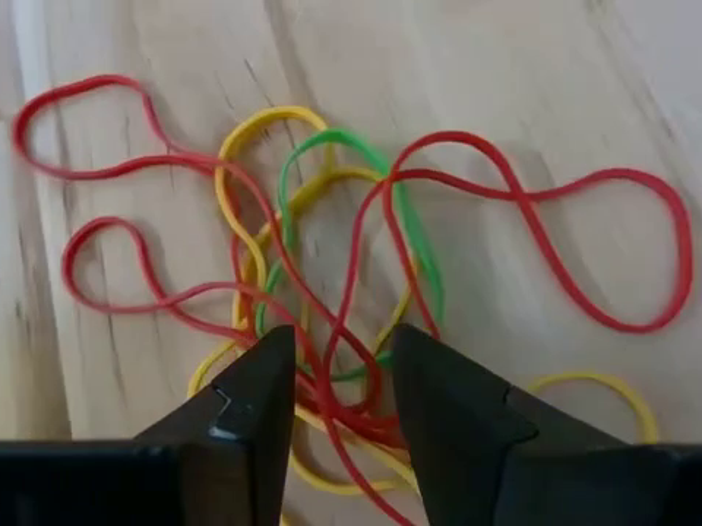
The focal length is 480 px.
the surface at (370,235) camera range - 131 mm.
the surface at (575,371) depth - 117 mm.
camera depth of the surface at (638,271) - 123 mm.
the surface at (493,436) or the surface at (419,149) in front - The surface at (493,436).
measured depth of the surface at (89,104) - 151 mm.
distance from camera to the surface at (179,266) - 134 mm.
